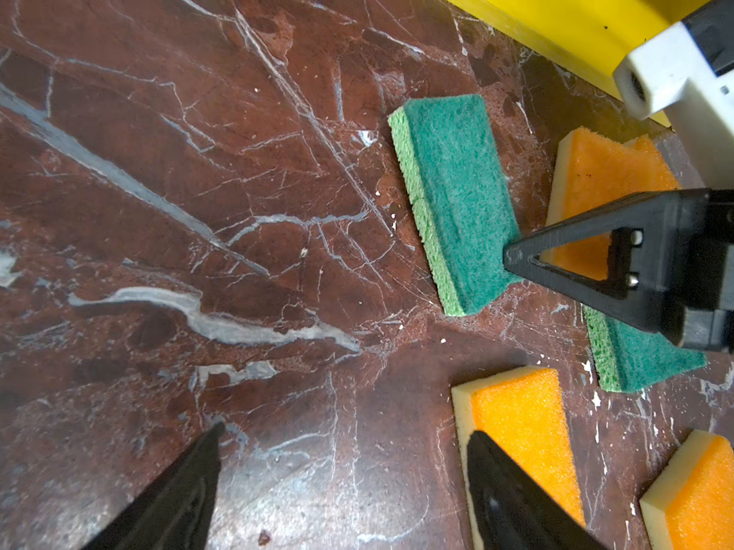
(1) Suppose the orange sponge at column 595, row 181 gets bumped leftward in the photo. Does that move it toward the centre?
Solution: yes
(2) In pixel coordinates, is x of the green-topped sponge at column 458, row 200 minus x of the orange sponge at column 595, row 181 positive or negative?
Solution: negative
